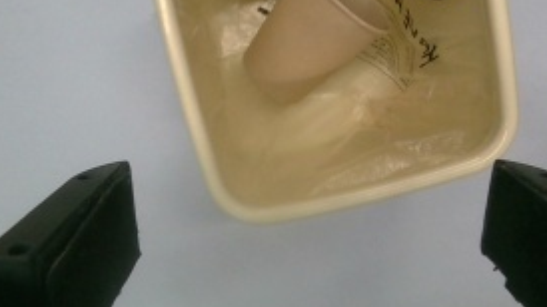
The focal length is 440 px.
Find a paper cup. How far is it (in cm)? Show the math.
Position in the image: (328, 20)
Edges: (278, 3), (340, 65)
Apparent size = √((340 − 278)² + (65 − 3)²) = 88 px
Real size ≈ 5.4 cm
Depth = focal length × real size / apparent size = 440 × 5.4 / 88 = 27.0 cm
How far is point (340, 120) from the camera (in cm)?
33.8
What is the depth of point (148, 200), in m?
0.35
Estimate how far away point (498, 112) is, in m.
0.21
